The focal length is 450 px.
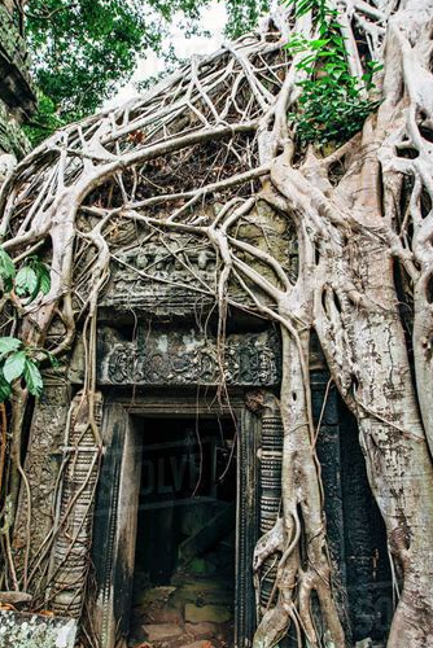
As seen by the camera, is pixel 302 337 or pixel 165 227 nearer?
pixel 302 337

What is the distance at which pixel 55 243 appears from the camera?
2.87 metres

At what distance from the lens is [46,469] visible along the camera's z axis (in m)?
2.72

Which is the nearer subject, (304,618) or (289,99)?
(304,618)

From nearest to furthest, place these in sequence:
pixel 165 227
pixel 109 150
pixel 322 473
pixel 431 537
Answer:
pixel 431 537 < pixel 322 473 < pixel 165 227 < pixel 109 150

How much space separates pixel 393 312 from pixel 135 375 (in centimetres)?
155

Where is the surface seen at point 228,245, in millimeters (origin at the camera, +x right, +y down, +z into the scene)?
(75, -486, 2713)

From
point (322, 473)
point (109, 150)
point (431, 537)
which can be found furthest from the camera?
point (109, 150)

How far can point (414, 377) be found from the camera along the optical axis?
225 cm

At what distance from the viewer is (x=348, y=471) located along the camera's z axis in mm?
2466

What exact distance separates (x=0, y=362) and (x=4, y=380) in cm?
9

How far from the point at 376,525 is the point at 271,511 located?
54cm

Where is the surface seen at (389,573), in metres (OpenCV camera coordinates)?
(0.87, 1.26, 2.33)

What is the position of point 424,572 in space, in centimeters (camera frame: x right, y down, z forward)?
(90, 107, 200)

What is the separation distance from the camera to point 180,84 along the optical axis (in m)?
3.84

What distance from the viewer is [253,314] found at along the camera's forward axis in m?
2.63

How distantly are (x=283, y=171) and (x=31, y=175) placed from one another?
2.11 m

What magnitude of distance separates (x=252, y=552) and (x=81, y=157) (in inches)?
116

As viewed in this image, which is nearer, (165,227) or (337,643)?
(337,643)

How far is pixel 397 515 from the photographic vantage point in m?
2.11

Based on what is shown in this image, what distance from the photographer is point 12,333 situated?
2.68 m

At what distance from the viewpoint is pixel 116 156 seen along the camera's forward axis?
3182 millimetres

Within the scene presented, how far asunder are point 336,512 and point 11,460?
1.86 meters
